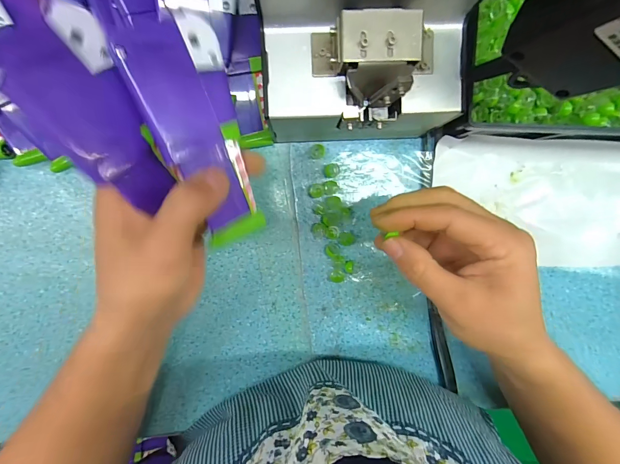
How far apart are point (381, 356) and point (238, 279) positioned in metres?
0.150

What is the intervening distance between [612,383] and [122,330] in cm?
42.4

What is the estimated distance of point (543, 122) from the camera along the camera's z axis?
0.244 m

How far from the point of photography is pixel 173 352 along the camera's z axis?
285 mm

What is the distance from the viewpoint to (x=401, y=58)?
168mm

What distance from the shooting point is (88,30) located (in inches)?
5.46

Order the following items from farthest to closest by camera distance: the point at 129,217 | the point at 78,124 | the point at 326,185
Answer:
1. the point at 326,185
2. the point at 129,217
3. the point at 78,124

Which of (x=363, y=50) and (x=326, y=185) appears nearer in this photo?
(x=363, y=50)

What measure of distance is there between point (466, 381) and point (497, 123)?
0.232 m

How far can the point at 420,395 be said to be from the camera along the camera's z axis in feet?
0.915

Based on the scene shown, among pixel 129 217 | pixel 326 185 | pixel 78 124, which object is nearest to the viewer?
pixel 78 124

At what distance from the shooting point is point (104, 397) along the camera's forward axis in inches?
7.71

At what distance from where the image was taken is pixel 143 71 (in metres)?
0.147

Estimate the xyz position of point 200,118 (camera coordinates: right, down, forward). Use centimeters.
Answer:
(-5.9, -6.1, 16.5)

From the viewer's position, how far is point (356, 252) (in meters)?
0.281

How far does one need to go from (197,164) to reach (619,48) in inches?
7.74

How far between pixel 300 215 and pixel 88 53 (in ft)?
0.577

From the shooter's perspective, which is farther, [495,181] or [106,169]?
[495,181]

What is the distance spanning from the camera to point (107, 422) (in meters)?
0.210

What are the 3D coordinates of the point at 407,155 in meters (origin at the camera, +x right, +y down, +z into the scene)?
(0.086, -0.068, 0.272)

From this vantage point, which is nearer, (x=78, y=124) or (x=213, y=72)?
(x=78, y=124)

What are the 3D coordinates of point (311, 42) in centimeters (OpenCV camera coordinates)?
(0.1, -11.4, 18.5)

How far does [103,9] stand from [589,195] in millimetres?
424
